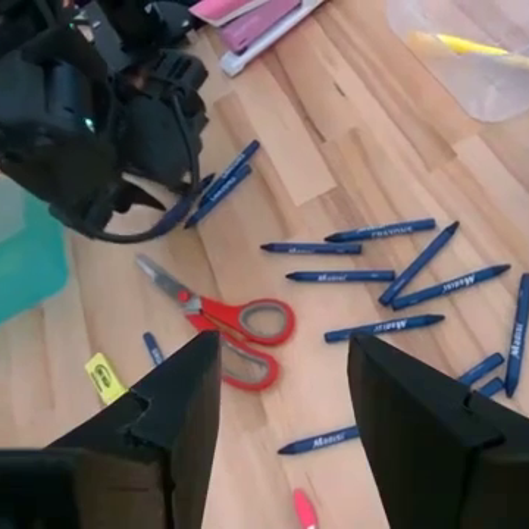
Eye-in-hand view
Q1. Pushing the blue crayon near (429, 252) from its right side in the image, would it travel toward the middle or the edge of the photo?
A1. The middle.

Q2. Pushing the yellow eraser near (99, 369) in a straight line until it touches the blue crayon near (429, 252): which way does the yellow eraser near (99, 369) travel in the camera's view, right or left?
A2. Right.

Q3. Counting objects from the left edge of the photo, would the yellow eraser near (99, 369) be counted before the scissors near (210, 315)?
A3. Yes.

